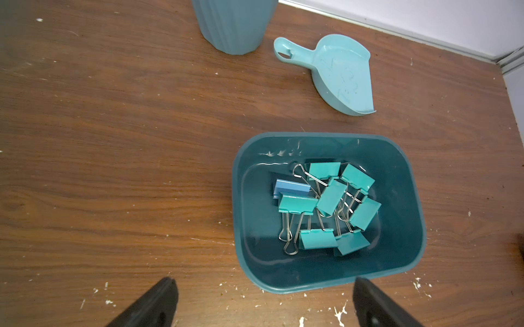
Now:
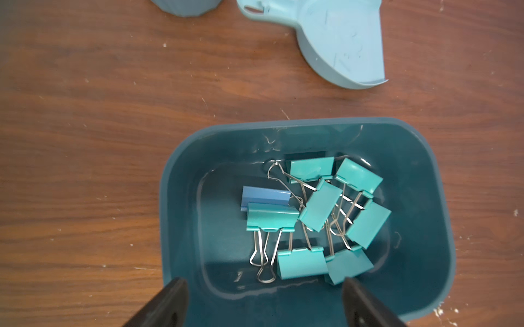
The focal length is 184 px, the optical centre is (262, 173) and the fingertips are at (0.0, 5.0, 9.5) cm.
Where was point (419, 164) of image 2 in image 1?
[400, 172]
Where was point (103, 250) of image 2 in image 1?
[167, 223]
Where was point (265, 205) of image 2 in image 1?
[292, 194]
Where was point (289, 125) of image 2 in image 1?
[312, 135]
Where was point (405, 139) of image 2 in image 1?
[390, 152]
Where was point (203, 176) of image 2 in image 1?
[246, 171]
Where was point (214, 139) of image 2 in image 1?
[261, 142]
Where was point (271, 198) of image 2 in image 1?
[296, 189]
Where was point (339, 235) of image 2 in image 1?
[344, 221]
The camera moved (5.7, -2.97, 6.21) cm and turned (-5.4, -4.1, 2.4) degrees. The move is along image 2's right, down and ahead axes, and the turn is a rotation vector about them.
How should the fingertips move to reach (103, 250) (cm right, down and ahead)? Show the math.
Same point in image 1: (167, 223)
Lens distortion: small
Without the rotation = (167, 223) rotated by (5.4, 4.1, -2.4) degrees = (187, 207)
Disparity in x = 187 - 103 = 84 px
Pixels from centre = 187 - 262 = -75 px
Depth = (focal length * move right - pixels from centre * move ahead) / disparity = (184 * 5.7 - (-75) * 6.21) / 84 = (1048.8 - (-465.75)) / 84 = 1514.55 / 84 = 18.0 cm
Right of the camera ≈ -15.6 cm
Down from the camera ≈ 7.1 cm
From the fingertips = (right, down, depth) - fingertips = (-15.6, 7.1, 18.0) - (0.0, 5.0, 9.5) = (-15.6, 2.1, 8.5) cm
Would closing now pinch that exact spot? no
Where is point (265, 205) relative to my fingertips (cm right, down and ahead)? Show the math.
Same point in image 1: (292, 194)
Lens distortion: small
Without the rotation = (292, 194) rotated by (5.4, 4.1, -2.4) degrees = (306, 175)
Disparity in x = 306 - 265 = 41 px
Pixels from centre = 306 - 262 = 44 px
Depth = (focal length * move right - pixels from centre * move ahead) / disparity = (184 * 5.7 - 44 * 6.21) / 41 = (1048.8 - 273.24) / 41 = 775.56 / 41 = 18.9 cm
Right of the camera ≈ 0.4 cm
Down from the camera ≈ 3.1 cm
From the fingertips = (right, down, depth) - fingertips = (0.4, 3.1, 18.9) - (0.0, 5.0, 9.5) = (0.4, -1.9, 9.4) cm
Would closing now pinch that exact spot? no
